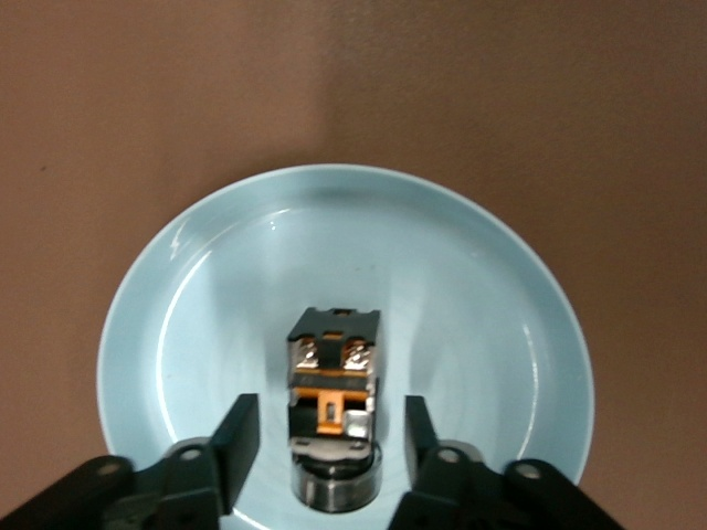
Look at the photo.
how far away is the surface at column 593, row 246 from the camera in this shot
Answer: 15.9 centimeters.
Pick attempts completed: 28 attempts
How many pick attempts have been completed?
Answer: A total of 28 pick attempts have been completed.
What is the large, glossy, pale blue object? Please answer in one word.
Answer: Plate
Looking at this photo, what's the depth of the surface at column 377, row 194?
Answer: 14.9 centimeters.
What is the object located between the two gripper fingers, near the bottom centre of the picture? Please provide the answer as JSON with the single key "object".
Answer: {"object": "electrical switch component with a metal ring at one end"}
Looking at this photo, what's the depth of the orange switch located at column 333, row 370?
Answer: 13.5 centimeters.
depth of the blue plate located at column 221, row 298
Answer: 16.8 centimeters.
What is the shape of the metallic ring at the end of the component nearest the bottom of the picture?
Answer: Round and cylindrical
